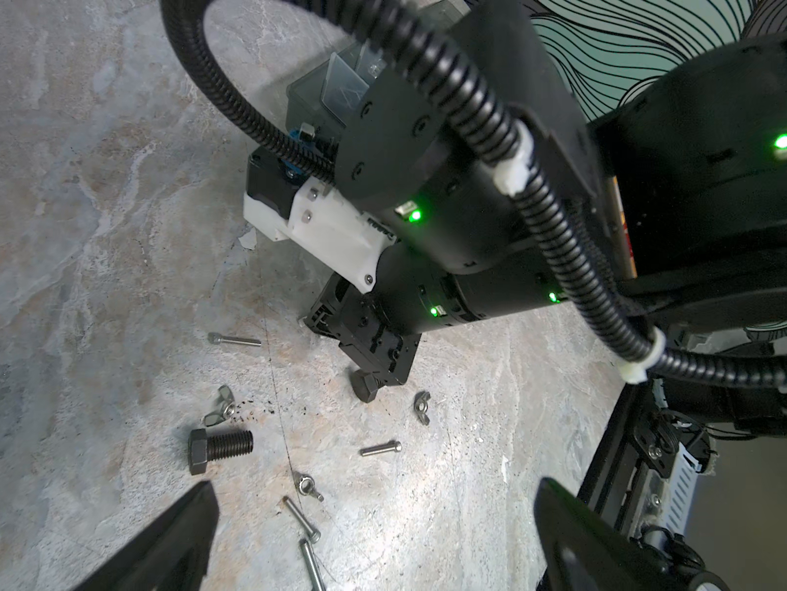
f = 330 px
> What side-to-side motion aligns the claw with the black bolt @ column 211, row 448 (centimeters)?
Roughly 11.3 cm left.
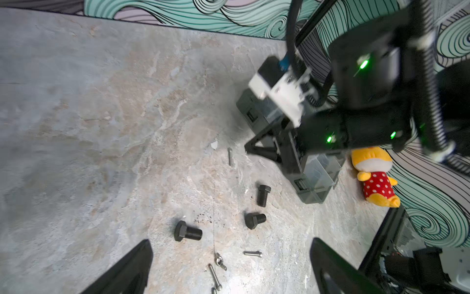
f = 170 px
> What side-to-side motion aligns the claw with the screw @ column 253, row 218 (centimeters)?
Roughly 3.9 cm right.
